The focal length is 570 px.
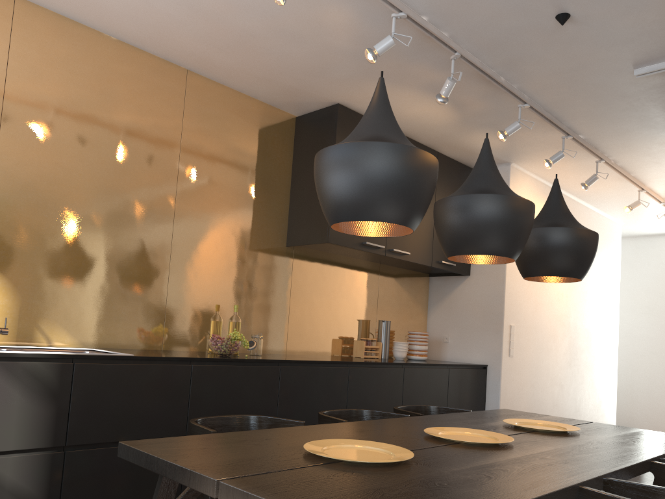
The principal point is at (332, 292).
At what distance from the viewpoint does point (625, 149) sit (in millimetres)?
4833

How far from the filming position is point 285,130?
14.8ft

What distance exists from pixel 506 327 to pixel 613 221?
121 inches

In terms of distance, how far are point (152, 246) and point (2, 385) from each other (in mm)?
1461

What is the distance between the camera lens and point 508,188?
7.62ft

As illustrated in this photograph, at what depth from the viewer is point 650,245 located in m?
8.17

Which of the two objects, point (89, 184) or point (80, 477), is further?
point (89, 184)

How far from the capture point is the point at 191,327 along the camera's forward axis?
3.91 m

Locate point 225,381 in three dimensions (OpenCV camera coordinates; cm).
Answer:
(-61, 51, 326)

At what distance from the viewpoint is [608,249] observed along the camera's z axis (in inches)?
284

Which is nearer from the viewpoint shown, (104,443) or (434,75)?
(104,443)

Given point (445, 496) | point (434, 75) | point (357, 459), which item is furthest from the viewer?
point (434, 75)

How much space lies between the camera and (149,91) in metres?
3.70

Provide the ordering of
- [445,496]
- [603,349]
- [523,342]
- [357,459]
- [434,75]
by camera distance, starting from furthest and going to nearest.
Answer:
1. [603,349]
2. [523,342]
3. [434,75]
4. [357,459]
5. [445,496]

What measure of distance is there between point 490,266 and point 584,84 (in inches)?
80.0

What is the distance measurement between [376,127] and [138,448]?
1.23 m

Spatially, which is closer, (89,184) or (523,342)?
(89,184)

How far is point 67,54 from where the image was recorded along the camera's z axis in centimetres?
333

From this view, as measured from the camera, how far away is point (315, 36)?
336 centimetres

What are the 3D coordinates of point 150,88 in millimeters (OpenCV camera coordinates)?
(-1171, -1320, 3706)

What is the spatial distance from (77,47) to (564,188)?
190 inches

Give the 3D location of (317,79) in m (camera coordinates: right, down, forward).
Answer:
(-0.10, -1.45, 3.92)

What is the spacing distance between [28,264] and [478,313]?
3.85 m
